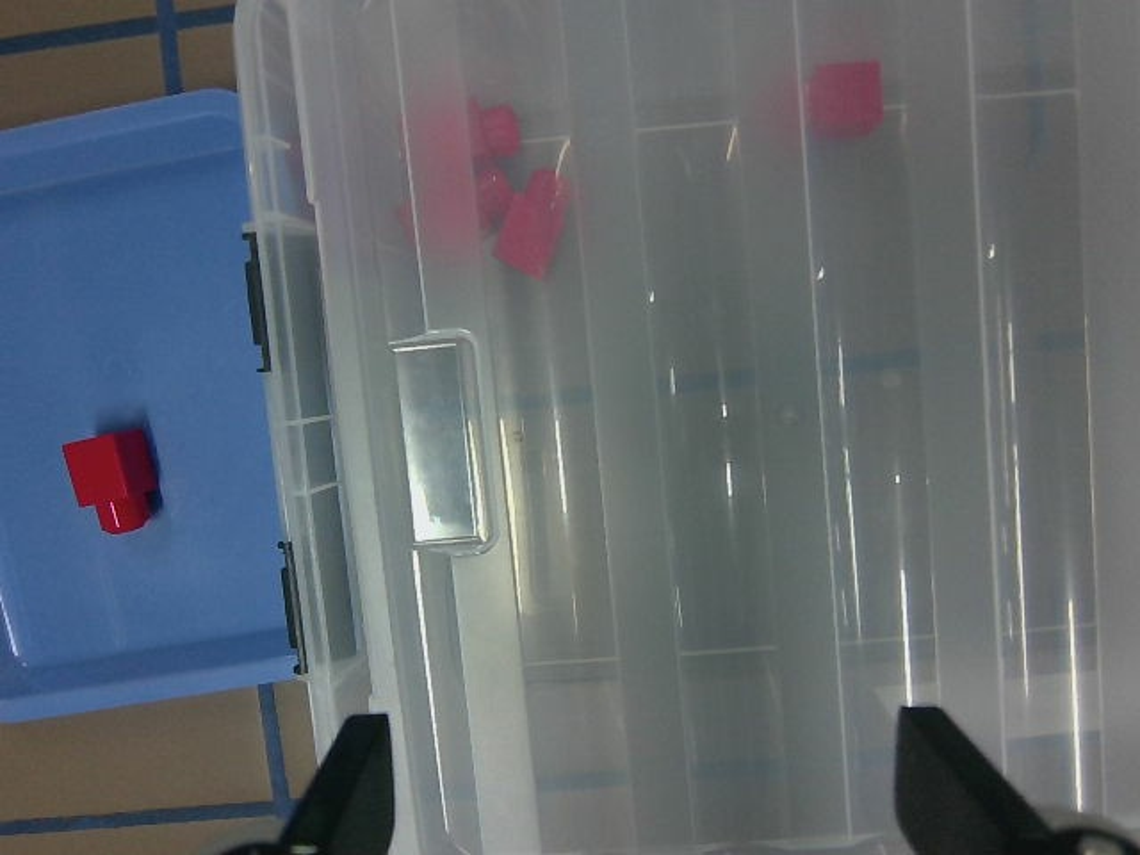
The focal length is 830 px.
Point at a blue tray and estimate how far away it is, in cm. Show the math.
Position in the image: (125, 321)
Endpoints: (88, 115), (148, 699)
Size in pixels = √((148 − 88)² + (699 − 115)²) = 587 px
Physical size ≈ 33.1 cm
Depth = focal length × physical size ÷ size in pixels = 830 × 33.1 ÷ 587 = 46.8 cm
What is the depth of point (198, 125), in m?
0.451
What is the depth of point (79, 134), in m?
0.445
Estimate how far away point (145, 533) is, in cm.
49.7
